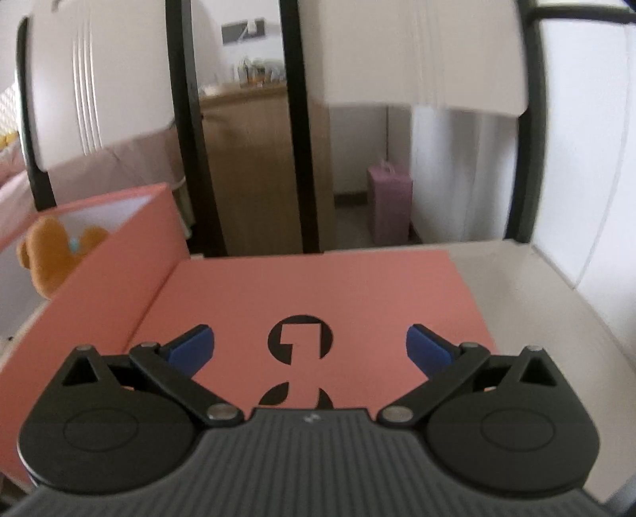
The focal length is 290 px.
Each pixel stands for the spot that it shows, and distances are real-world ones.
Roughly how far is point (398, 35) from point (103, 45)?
0.372m

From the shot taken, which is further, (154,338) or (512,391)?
(154,338)

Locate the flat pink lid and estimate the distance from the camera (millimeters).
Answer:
[358,294], 253 millimeters

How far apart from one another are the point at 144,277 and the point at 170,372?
22.2 centimetres

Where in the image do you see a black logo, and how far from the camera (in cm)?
(300, 338), 21.8 cm

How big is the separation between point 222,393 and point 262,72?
110.7cm

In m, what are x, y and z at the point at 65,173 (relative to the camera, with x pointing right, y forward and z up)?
(-0.463, 0.406, 0.160)

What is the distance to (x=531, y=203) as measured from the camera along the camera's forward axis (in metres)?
0.336

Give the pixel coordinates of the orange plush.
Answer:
(52, 251)

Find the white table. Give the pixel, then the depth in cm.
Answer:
(537, 302), 25.8 cm

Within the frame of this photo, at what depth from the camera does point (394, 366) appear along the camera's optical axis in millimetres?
189

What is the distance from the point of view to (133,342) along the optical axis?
0.219m

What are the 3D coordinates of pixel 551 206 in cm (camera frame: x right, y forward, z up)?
(33.6, 30.7, 7.1)

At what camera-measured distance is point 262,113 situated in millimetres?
712

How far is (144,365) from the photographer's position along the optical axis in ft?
0.224

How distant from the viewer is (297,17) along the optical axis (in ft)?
0.796

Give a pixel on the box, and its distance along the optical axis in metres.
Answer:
(103, 286), 0.195 metres

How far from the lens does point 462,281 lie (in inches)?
9.98

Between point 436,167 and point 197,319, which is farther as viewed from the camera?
point 436,167

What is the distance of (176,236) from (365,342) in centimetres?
24.7

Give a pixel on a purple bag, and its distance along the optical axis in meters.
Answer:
(390, 203), 0.986 meters

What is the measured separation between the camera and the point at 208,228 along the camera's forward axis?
373mm

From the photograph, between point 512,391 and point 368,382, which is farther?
point 368,382
